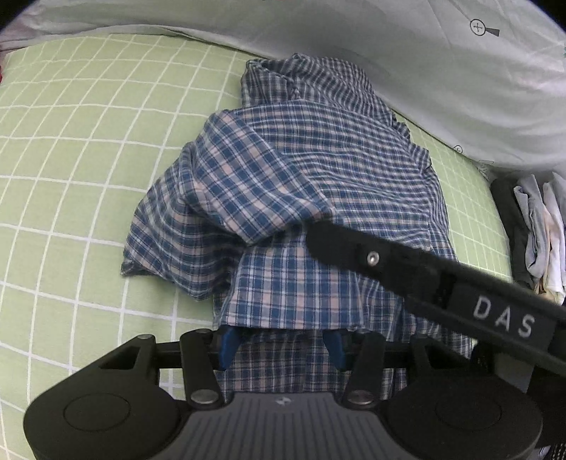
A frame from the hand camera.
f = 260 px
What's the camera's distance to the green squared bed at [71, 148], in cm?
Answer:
About 15.5 centimeters
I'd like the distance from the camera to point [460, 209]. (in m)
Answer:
About 0.349 meters
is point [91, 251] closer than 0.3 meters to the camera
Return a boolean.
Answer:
True
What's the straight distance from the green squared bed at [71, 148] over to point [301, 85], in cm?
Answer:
About 22.4 centimeters
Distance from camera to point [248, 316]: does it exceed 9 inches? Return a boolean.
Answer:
False
